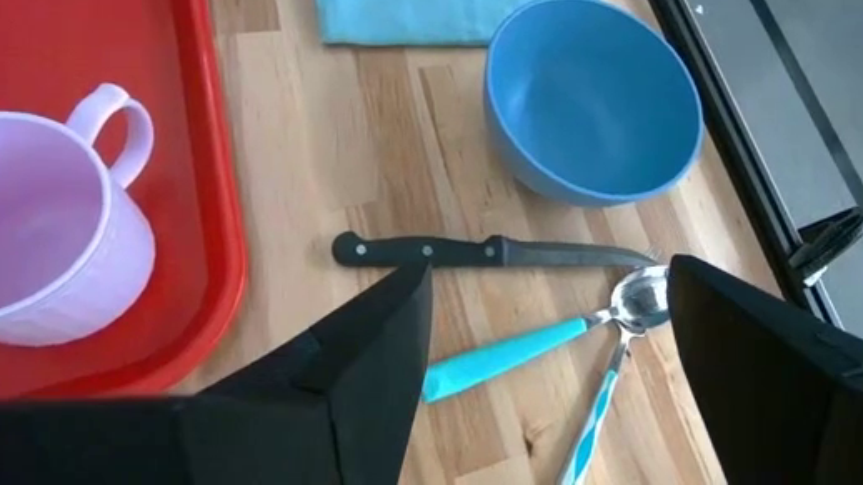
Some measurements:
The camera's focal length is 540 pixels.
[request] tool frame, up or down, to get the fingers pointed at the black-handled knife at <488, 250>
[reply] down
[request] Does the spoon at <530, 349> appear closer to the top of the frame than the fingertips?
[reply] no
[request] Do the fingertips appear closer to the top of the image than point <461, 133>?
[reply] no
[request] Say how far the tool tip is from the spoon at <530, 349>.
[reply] about 23.4 cm
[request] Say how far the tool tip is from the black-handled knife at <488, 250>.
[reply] about 23.5 cm
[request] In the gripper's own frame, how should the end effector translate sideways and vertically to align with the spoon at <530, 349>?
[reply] right by 0.8 cm, then down by 15.3 cm
